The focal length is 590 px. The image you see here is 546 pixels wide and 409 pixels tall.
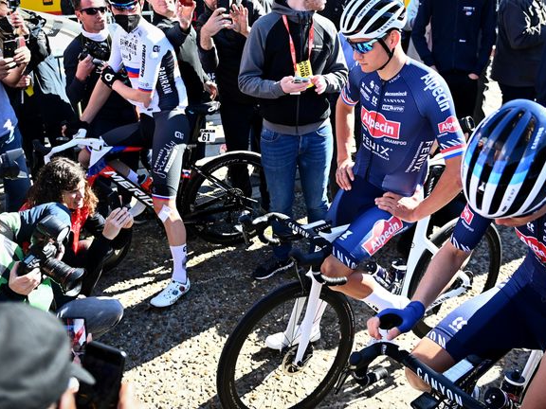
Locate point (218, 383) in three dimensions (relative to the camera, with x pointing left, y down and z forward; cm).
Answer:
(30, 99, 326)

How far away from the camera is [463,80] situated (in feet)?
19.7

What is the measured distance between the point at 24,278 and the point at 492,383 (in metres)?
2.87

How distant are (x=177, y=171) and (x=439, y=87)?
7.07ft

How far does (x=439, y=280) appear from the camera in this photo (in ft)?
9.41

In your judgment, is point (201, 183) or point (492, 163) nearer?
point (492, 163)

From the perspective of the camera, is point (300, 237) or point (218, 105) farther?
point (218, 105)

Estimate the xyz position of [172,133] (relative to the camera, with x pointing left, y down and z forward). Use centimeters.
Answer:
(77, -54, 455)

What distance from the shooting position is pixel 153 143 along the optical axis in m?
4.66

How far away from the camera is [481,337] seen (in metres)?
2.79

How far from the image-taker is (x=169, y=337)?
422cm

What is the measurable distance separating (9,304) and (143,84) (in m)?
3.22

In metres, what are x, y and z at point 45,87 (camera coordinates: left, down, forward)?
(2.05, -1.05, 5.42)

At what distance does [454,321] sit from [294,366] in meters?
1.17

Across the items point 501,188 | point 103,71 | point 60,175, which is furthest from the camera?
point 103,71

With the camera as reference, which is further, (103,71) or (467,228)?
(103,71)

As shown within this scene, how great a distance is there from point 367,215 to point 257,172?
257cm

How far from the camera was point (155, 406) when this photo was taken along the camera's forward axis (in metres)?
3.64

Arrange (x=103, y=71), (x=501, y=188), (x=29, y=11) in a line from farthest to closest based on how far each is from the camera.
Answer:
(x=29, y=11) → (x=103, y=71) → (x=501, y=188)

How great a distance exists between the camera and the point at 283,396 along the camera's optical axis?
3653 millimetres

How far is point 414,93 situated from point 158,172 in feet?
6.84

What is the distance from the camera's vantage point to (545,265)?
8.98 feet

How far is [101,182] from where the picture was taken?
4.97 m
